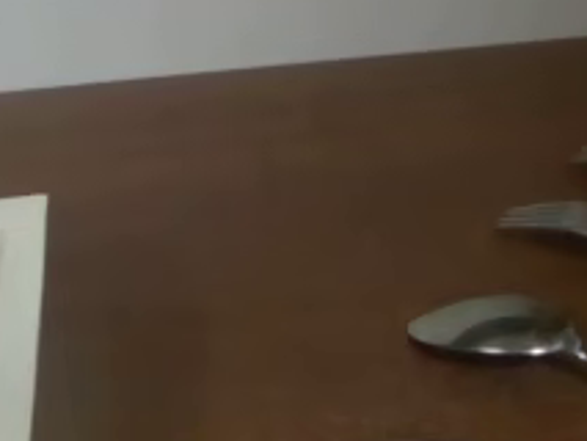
What's the straight distance from point (230, 390) over to point (213, 4)?
A. 70.4 cm
B. 6.7 cm
C. 14.7 cm
D. 32.2 cm
Answer: D
How far do you reckon point (95, 232) is from point (359, 299)?
A. 7.9 cm
B. 2.5 cm
C. 4.4 cm
D. 14.0 cm
Answer: D
Which is closer to where the photo was taken from, point (119, 53) or point (232, 387)?
A. point (232, 387)
B. point (119, 53)
Answer: A
Please report the distance between the lens and point (538, 428).
A. 7.8 cm
B. 16.6 cm
C. 35.3 cm
Answer: C
Tell me if point (230, 390) is farther away than point (95, 232).
A. Yes
B. No
Answer: B
Need to know if point (213, 4) is further from the camera than point (359, 299).
A. Yes
B. No
Answer: A
